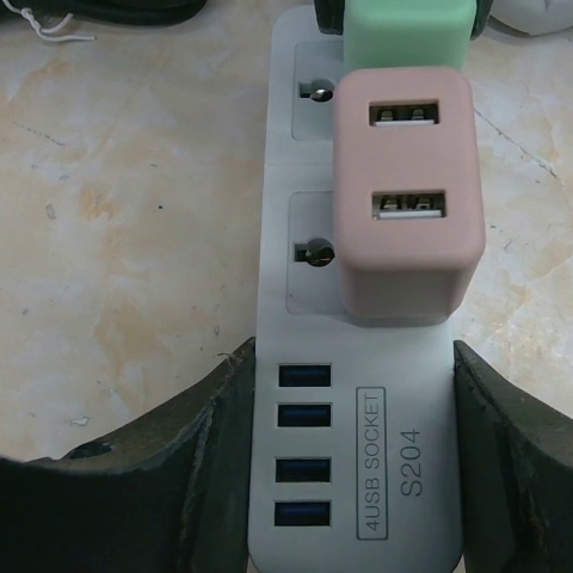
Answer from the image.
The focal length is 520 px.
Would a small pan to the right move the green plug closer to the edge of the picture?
no
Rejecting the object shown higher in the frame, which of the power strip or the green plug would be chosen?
the power strip
